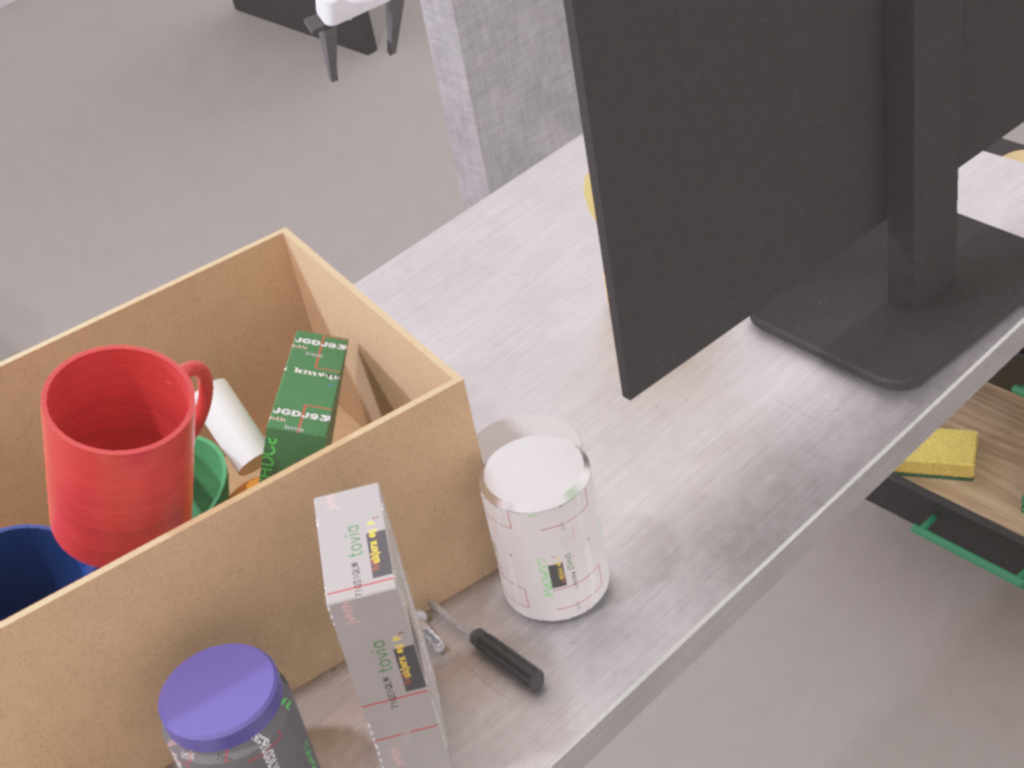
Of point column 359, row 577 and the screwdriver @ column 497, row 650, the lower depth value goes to point column 359, row 577.
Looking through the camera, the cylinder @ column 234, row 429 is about 108.5 centimeters away.
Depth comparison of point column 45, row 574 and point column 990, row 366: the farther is point column 990, row 366.
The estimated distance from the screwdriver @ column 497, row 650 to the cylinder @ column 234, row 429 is 25.1 centimeters.
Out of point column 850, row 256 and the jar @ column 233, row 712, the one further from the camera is point column 850, row 256.
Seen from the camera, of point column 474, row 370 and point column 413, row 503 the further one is point column 474, row 370.
